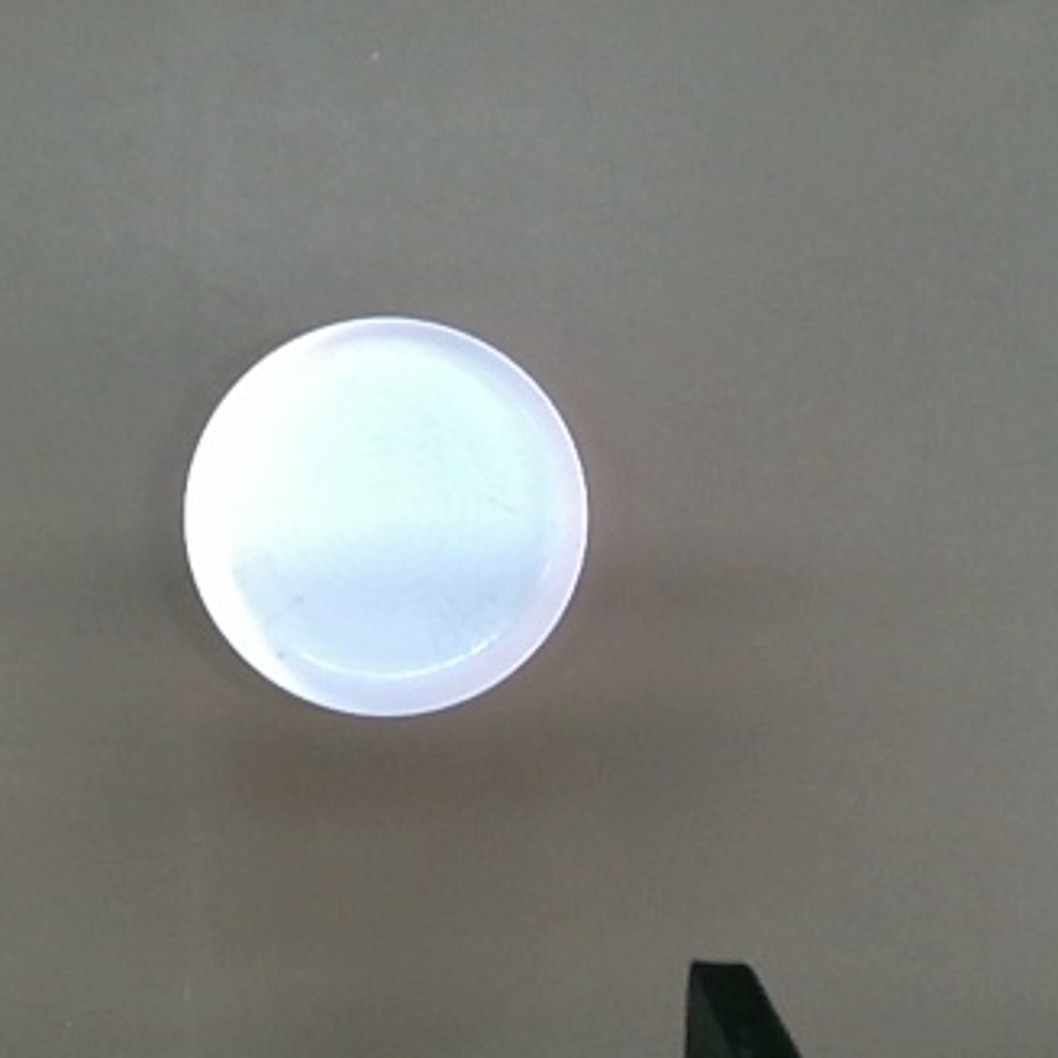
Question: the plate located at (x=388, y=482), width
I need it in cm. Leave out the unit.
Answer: 18.4

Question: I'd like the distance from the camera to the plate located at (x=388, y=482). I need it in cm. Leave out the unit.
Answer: 58.4

